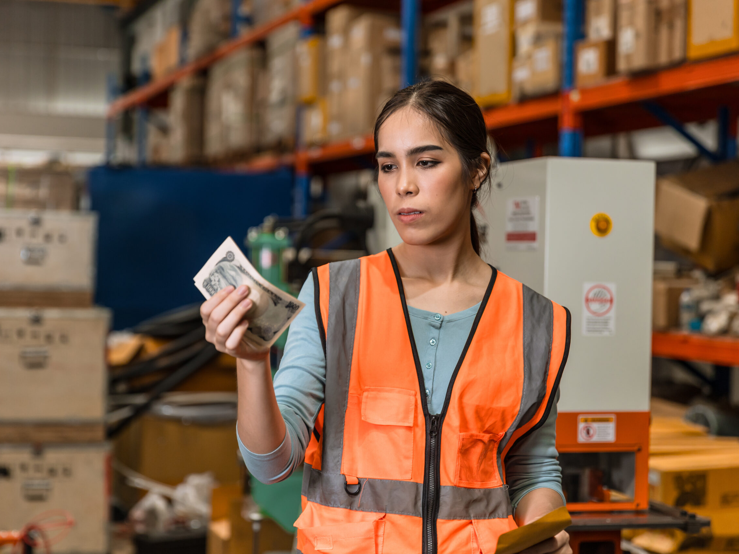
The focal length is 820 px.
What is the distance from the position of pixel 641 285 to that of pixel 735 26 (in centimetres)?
151

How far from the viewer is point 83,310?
4.19 meters

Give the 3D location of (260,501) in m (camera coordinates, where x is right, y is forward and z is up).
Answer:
(-0.44, 3.29, -0.91)

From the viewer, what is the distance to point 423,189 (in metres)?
1.45

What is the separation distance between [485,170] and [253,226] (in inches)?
212

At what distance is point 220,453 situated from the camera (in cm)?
520

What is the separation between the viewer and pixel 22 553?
2.71 metres

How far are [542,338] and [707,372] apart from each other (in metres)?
5.04

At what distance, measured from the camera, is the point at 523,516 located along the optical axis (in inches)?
60.6

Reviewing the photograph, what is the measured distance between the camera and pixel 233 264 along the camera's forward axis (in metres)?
1.25

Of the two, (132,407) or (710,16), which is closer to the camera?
(710,16)

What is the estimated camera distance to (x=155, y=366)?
18.0 feet

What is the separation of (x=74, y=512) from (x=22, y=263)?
1.30m

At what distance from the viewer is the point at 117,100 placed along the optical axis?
38.8 feet

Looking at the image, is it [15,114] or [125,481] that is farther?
[15,114]

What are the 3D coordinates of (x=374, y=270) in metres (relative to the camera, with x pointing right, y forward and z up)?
(0.01, 1.53, 0.01)

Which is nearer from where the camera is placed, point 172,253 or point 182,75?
point 172,253

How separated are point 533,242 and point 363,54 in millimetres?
3531

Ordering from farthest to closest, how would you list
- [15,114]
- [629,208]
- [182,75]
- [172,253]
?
[15,114] > [182,75] > [172,253] > [629,208]

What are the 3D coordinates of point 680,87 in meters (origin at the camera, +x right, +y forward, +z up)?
(1.32, 3.49, 0.80)

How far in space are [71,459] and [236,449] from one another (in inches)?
48.7

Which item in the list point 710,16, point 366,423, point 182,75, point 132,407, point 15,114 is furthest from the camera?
point 15,114

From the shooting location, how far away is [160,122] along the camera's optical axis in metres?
11.1
